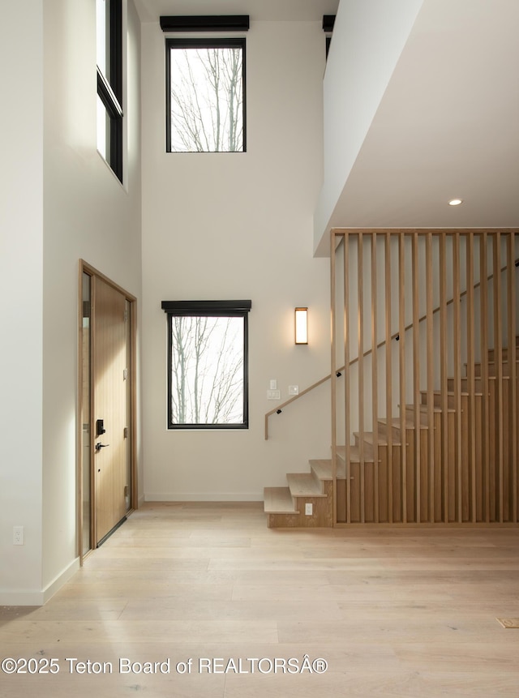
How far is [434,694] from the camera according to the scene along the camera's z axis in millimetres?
2412

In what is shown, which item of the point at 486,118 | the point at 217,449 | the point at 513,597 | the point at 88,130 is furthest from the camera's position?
the point at 217,449

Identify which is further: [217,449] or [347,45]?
[217,449]

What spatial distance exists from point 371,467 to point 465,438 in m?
0.91

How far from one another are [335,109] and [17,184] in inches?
96.8

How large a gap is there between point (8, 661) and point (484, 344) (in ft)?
14.3

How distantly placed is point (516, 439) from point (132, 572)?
355 centimetres

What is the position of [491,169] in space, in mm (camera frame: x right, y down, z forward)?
(1537, -1189, 3590)

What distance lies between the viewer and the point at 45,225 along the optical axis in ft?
11.1

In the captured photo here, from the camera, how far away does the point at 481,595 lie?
3.46 metres

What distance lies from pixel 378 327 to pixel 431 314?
101cm

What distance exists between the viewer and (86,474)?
4.19 meters

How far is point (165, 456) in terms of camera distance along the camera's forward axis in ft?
19.6

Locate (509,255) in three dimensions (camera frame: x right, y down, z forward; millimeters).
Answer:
(2286, -852, 4941)

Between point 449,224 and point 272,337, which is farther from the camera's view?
point 272,337

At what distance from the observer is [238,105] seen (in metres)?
6.22

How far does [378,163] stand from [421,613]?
278 cm

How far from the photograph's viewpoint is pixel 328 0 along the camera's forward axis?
19.1 feet

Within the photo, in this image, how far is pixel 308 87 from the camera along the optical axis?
6.12 metres

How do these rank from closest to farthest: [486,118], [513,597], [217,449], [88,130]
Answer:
[486,118] → [513,597] → [88,130] → [217,449]

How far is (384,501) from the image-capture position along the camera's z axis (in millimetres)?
5020

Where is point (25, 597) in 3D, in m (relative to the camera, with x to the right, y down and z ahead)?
(-1.43, 1.52, 3.31)

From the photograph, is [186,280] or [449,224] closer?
[449,224]
